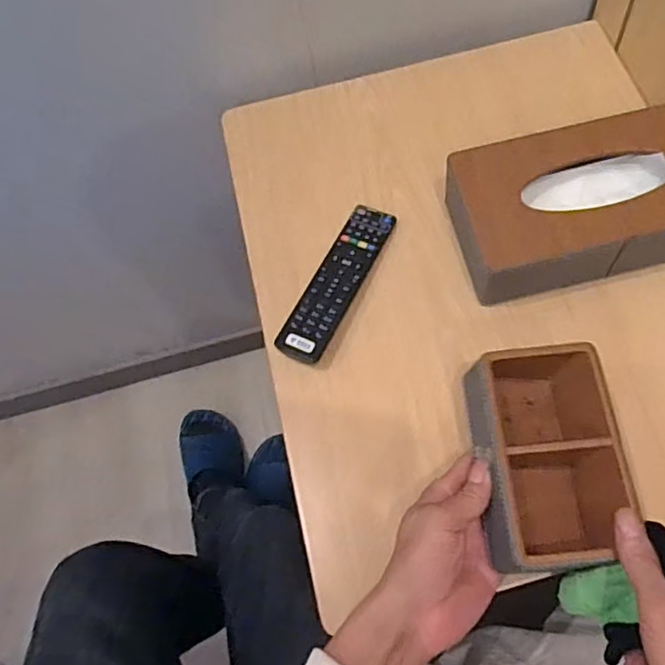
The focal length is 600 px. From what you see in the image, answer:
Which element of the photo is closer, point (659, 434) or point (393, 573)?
point (393, 573)

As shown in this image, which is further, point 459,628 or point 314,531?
point 314,531

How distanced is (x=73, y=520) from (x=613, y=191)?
1.20 m

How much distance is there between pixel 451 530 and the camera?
1.296 ft

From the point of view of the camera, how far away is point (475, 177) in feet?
1.76

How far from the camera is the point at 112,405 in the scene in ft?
4.30

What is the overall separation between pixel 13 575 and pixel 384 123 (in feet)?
3.74

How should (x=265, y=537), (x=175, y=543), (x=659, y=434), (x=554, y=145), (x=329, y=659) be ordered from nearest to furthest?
1. (x=329, y=659)
2. (x=659, y=434)
3. (x=554, y=145)
4. (x=265, y=537)
5. (x=175, y=543)

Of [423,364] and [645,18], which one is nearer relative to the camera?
[423,364]

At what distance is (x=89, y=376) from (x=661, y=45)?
117.5 centimetres

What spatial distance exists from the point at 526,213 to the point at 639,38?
0.28m

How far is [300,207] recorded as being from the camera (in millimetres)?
626

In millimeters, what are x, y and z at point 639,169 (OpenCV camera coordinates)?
(287, -151, 528)

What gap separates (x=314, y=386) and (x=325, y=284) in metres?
0.10

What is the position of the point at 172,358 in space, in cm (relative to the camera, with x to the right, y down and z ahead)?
(-32.9, 5.5, 130.2)

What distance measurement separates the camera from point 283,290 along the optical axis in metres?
0.58

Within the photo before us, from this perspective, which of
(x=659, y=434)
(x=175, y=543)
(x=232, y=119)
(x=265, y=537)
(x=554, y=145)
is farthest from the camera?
(x=175, y=543)

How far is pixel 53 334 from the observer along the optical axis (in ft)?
4.25

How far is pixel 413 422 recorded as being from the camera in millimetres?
518

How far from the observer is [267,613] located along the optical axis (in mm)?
574

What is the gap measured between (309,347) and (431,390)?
115mm

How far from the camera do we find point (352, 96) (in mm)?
688

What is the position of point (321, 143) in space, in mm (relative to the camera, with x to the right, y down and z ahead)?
(-8, -209, 666)
